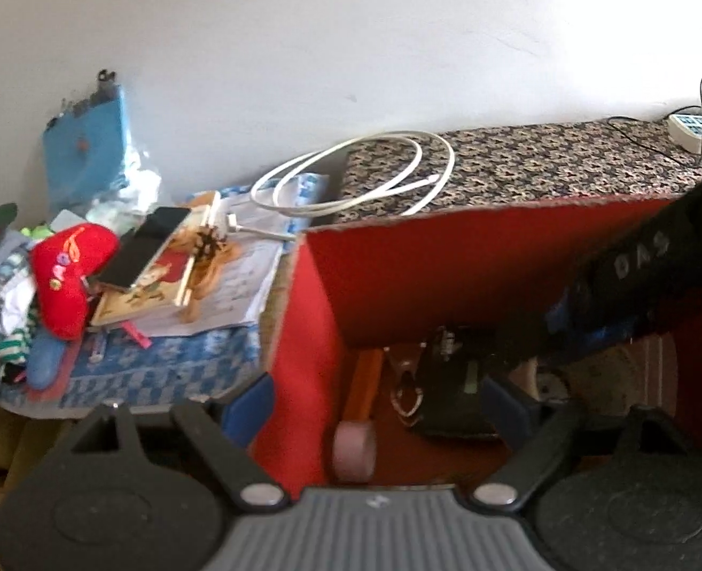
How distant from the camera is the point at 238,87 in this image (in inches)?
22.73

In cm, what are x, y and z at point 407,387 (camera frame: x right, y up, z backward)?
(4.0, -7.3, -27.6)

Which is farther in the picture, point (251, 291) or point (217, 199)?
point (217, 199)

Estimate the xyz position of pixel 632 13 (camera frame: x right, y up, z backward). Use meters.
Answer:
(0.449, 0.448, -0.408)

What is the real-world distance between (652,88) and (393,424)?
2.324 feet

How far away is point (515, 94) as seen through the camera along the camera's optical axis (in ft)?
1.81

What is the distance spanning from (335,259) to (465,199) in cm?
25.8

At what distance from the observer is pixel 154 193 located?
0.66 meters

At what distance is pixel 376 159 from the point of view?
57.2cm

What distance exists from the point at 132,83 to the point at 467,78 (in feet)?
1.89

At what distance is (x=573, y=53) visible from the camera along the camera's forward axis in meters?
0.48

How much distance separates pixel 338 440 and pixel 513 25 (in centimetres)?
60.4

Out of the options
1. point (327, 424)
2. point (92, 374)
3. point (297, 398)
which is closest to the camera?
point (297, 398)

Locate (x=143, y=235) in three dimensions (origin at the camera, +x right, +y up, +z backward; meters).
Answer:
(-0.301, 0.071, -0.516)

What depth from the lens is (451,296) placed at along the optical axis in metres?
0.28

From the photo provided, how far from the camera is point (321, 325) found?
267mm

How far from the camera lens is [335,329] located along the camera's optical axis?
298 mm

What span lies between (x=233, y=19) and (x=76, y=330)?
506mm

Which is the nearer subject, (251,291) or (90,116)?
(251,291)

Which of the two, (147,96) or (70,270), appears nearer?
(70,270)

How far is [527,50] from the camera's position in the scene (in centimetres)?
49.8

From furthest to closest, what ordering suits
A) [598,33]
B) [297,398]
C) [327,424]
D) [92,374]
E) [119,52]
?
[119,52]
[598,33]
[92,374]
[327,424]
[297,398]

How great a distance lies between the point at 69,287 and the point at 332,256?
0.41 metres
